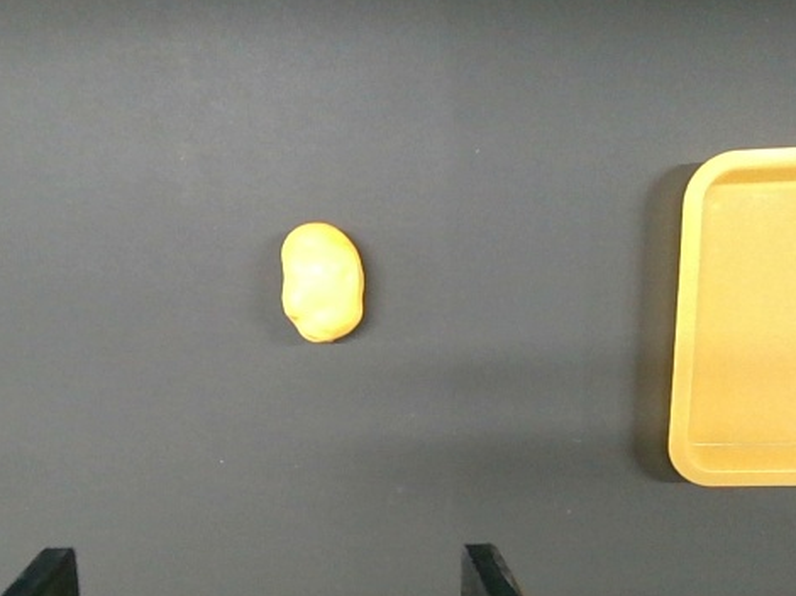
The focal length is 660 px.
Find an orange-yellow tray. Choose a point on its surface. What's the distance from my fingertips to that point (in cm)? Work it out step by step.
Where the fingertips would meet: at (272, 589), depth ≈ 16.4 cm
Orange-yellow tray: at (761, 354), depth ≈ 52.3 cm
Ahead = object depth − fingertip depth = 52.3 − 16.4 = 35.9 cm
Right of the fingertips ≈ 37.0 cm
Down from the fingertips ≈ -5.1 cm
Distance = √(ahead² + right² + down²) = √(35.9² + 37.0² + (-5.1)²) = 51.8 cm
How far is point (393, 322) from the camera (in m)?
0.55
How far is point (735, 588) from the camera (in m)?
0.57
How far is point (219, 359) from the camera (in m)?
0.57
